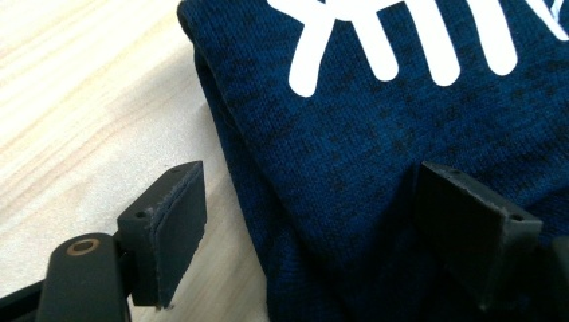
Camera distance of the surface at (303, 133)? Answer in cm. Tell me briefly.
The surface at (303, 133) is at a depth of 8.4 centimetres.
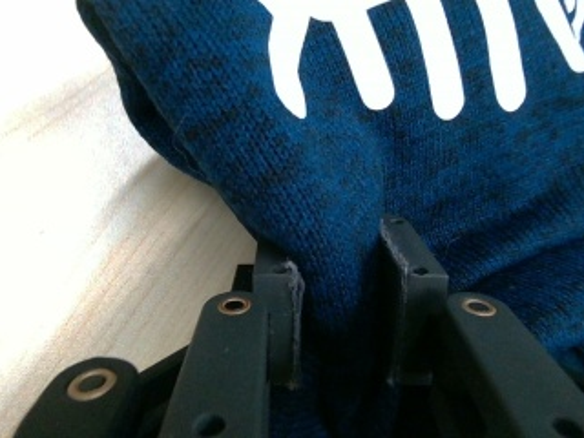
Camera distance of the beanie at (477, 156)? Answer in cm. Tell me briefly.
The beanie at (477, 156) is at a depth of 10.6 centimetres.
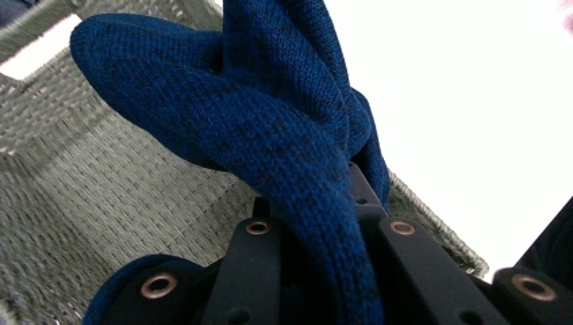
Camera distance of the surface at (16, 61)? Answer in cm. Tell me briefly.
The surface at (16, 61) is at a depth of 27.3 centimetres.
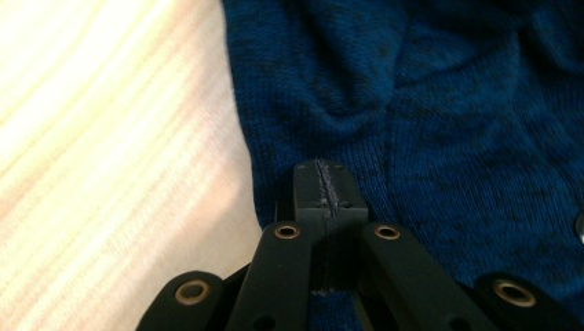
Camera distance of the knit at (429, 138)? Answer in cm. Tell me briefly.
The knit at (429, 138) is at a depth of 10.7 centimetres.
